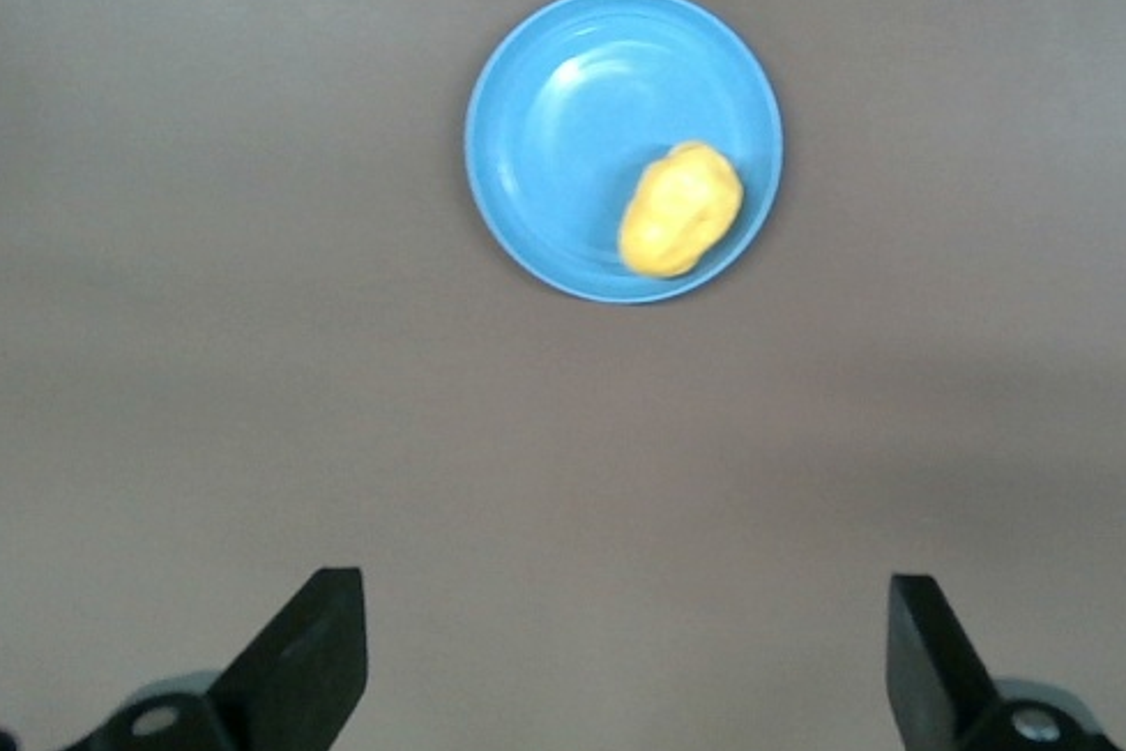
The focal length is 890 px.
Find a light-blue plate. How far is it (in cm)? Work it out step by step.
Pixel: (620, 74)
Edge pixels: (512, 33), (735, 256)
Span in pixels = √((735 - 512)² + (256 - 33)²) = 315 px
True span ≈ 20.0 cm
Depth = focal length · true span / span in pixels = 890 · 20.0 / 315 = 56.5 cm
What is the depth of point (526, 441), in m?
0.612
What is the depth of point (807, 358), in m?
0.612
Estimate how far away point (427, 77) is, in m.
0.572
